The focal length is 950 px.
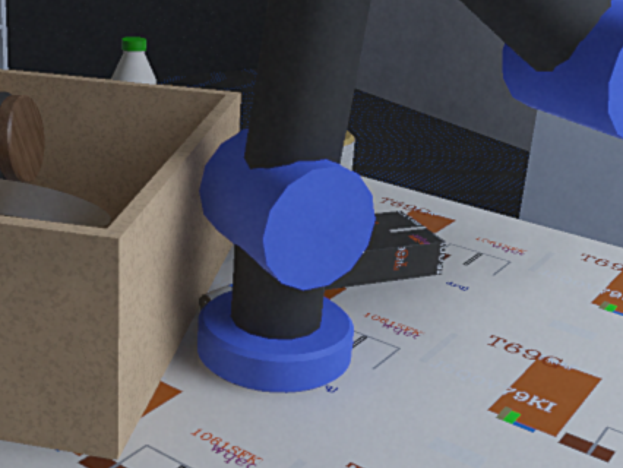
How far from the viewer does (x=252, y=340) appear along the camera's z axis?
2.536 ft

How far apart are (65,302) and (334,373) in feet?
0.820

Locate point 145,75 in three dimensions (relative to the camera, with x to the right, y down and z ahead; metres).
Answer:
(-0.209, -0.200, 1.185)

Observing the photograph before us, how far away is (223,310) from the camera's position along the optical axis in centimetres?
81.6

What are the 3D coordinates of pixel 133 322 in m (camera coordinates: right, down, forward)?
(-0.125, 0.062, 0.665)

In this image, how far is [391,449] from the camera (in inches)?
28.02

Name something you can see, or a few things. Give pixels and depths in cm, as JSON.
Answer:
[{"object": "plate", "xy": [15, 201], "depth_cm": 78.5}]

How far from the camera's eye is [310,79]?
2.301 ft

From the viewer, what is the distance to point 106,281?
61.7cm

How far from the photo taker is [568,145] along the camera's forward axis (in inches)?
99.93

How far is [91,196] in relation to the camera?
102.4 centimetres

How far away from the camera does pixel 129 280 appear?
64.0 cm
